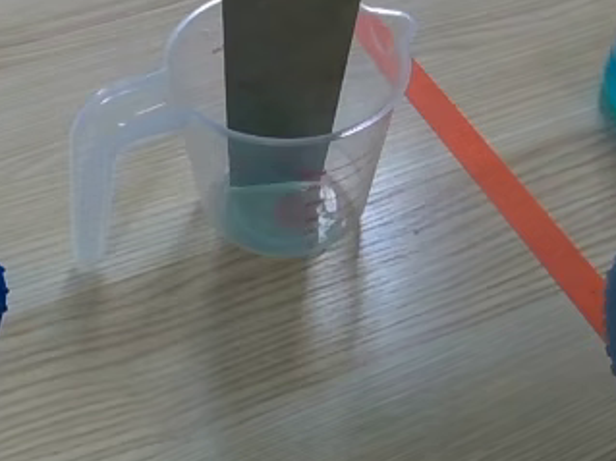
Tell which is farther away: the point at <520, 186> or the point at <340, 325>. Reply in plain English.
Comparing the point at <520, 186> with the point at <340, 325>, the object at greater depth is the point at <520, 186>.
distance from camera to the point at <476, 93>? (Unit: mm) Reply in plain English.
The distance between the lens and the point at <476, 93> is 421 millimetres.
Work out how far the point at <286, 282> is from the camera's viewpoint. (Unit: mm) Reply in plain English.
The point at <286, 282> sits 340 millimetres from the camera.
Find the distance between the point at <476, 93> and the point at <520, 186>. (Unit: mm) Reply in plain English.
The distance separating the point at <476, 93> and the point at <520, 186> is roughly 68 millimetres.
please estimate depth for the point at <201, 81>
(Unit: mm) Reply in plain English.
Along the camera's viewing axis, the point at <201, 81> is 322 millimetres out.
Estimate the distance between the camera and the point at <253, 305>. (Unit: mm) Reply in plain English.
The z-distance from the camera to the point at <253, 305> is 333 millimetres.
Depth estimate for the point at <60, 265>, please. (Unit: mm) Reply in plain English.
Looking through the camera, the point at <60, 265> is about 341 millimetres away.
